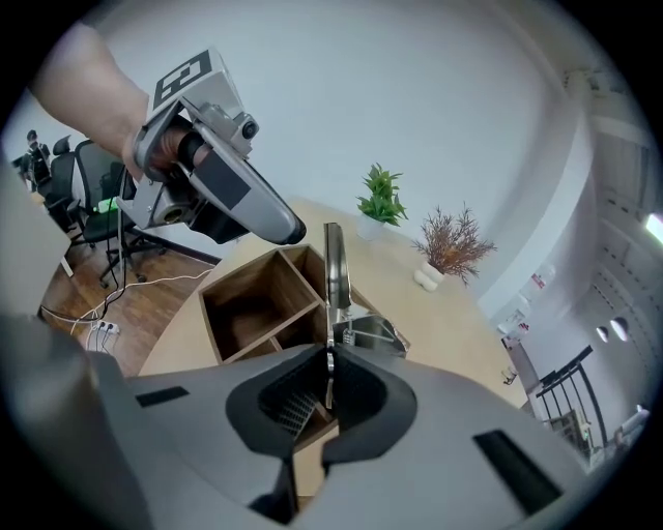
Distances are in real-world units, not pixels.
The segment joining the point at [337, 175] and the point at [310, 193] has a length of 17.9 cm.
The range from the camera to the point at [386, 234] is 80.8 cm.
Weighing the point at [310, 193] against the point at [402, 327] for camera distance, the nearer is the point at [402, 327].
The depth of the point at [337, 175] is 76.7 cm.
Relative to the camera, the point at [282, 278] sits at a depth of 20.7 cm.
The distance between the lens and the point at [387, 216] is 56.8 cm.
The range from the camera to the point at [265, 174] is 77.1 cm.
